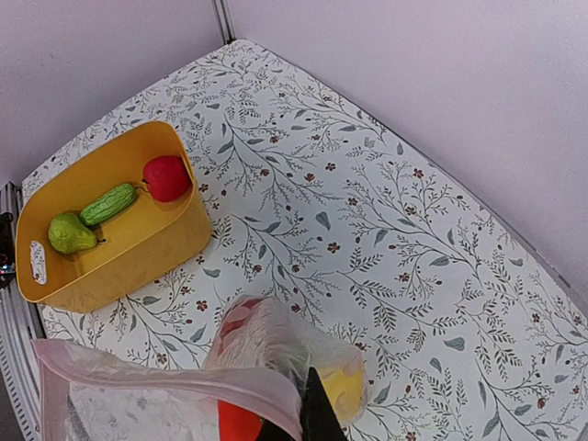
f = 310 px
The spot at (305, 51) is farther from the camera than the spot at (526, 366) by 28.2cm.
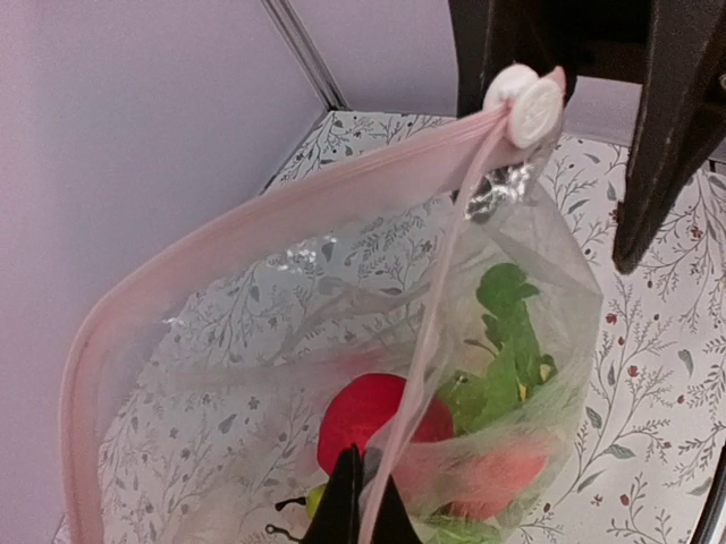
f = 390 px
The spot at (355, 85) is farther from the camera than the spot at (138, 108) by 22.0cm.
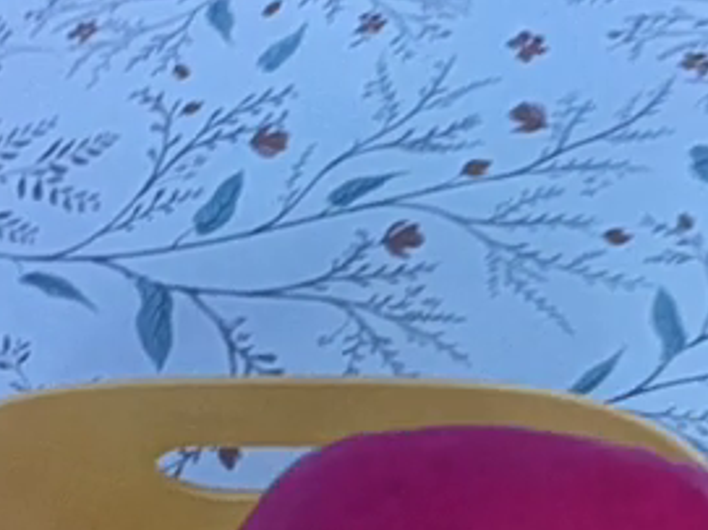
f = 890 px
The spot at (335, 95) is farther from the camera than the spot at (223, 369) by 5.3cm.
